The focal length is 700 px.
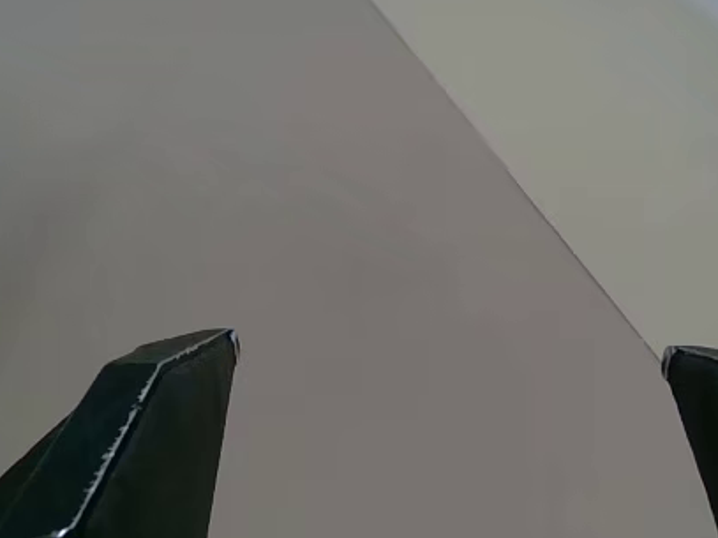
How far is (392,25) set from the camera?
509 mm

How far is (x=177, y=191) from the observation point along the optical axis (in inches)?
12.44

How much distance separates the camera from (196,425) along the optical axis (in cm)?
8.4

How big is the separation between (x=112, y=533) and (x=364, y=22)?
492mm

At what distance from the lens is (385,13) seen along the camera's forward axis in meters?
0.521

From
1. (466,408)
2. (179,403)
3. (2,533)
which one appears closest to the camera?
(2,533)

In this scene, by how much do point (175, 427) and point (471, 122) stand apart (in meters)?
0.373

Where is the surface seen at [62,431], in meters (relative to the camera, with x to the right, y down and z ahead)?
(-0.028, 0.015, 0.067)

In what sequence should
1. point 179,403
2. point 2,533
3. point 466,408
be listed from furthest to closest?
point 466,408, point 179,403, point 2,533

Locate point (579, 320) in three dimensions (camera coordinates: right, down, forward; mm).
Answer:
(97, 22, 300)

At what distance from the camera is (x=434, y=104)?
0.435 m

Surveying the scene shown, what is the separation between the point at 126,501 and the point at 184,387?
1.8 centimetres

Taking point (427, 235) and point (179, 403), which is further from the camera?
point (427, 235)

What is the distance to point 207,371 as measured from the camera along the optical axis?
0.295 ft

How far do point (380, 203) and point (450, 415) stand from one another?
130 millimetres

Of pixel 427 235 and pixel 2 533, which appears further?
pixel 427 235

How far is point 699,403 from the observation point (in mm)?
89

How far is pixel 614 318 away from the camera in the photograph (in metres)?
0.305

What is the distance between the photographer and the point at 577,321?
300mm

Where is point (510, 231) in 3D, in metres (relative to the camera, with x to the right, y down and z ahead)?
(0.075, -0.018, 0.343)

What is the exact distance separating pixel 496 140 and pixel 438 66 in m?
0.091
